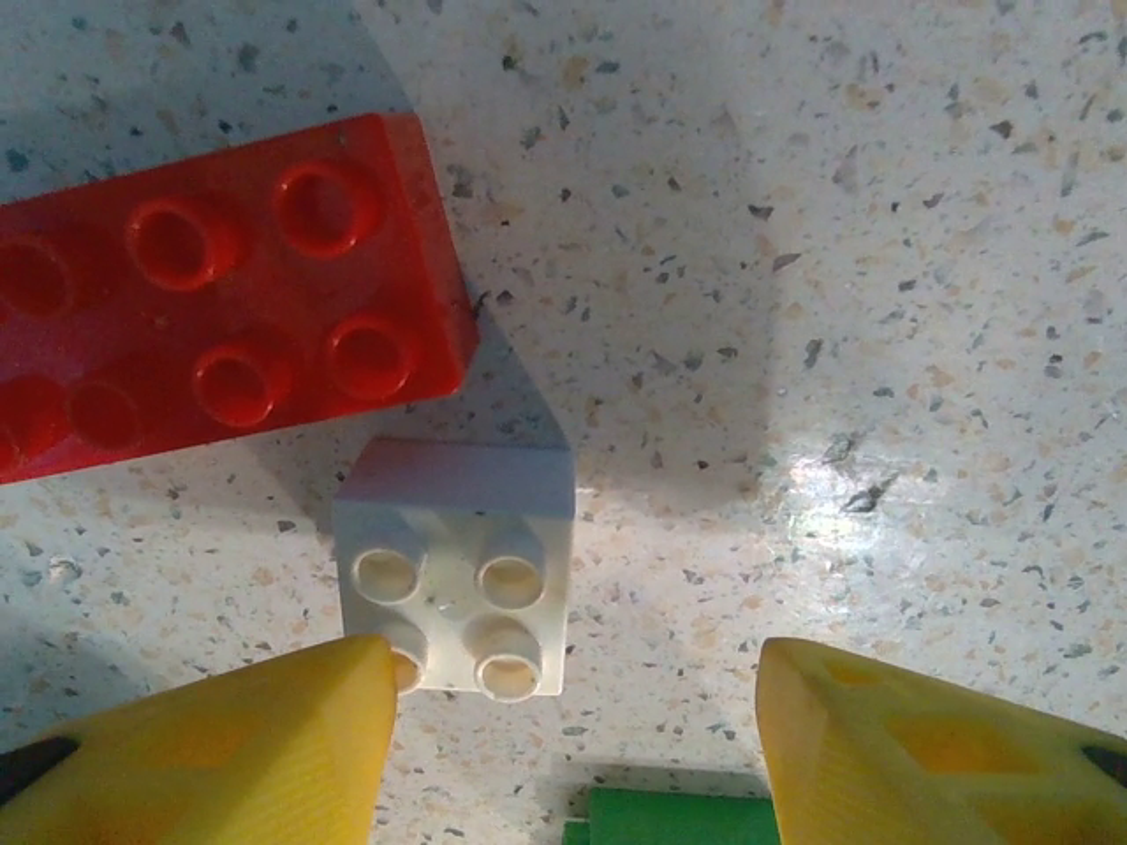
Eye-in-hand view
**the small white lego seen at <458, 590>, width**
Something like 3.1 cm.

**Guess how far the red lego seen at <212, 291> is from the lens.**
7.6 cm.

